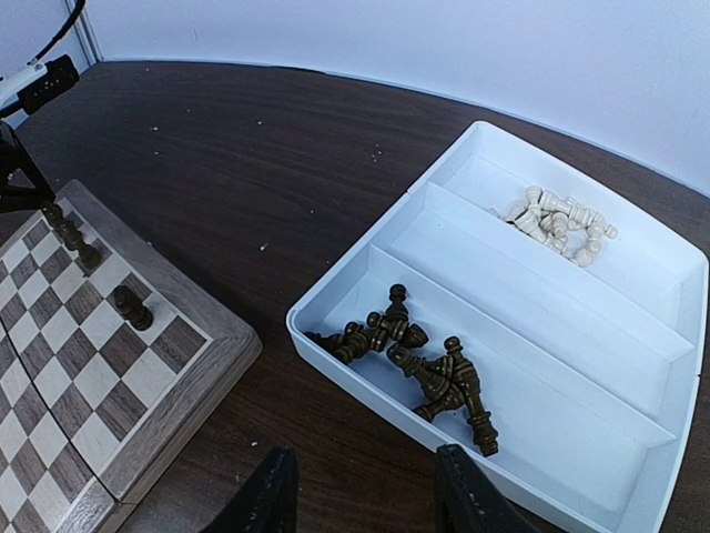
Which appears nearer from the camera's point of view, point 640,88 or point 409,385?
point 409,385

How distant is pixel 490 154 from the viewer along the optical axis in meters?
0.350

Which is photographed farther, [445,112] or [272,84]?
[272,84]

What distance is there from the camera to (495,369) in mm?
237

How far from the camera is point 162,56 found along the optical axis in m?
0.551

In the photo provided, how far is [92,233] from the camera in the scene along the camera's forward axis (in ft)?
0.888

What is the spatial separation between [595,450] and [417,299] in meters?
0.169

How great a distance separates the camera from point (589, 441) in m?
0.205

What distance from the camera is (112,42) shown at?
0.551 metres

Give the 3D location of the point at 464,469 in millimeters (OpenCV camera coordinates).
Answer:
(24, 47, 76)

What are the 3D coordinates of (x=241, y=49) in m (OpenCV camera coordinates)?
(-0.186, -0.334, 0.504)

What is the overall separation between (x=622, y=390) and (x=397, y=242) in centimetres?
21.4

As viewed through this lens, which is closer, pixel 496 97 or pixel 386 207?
pixel 386 207

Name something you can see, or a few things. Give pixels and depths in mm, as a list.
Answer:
- grainy brown desk [254, 190]: 333 mm

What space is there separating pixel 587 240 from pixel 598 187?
51 mm

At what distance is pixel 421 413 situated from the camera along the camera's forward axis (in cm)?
21.2

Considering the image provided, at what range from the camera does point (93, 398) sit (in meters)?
0.193

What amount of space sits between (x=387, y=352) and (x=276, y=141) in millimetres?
255
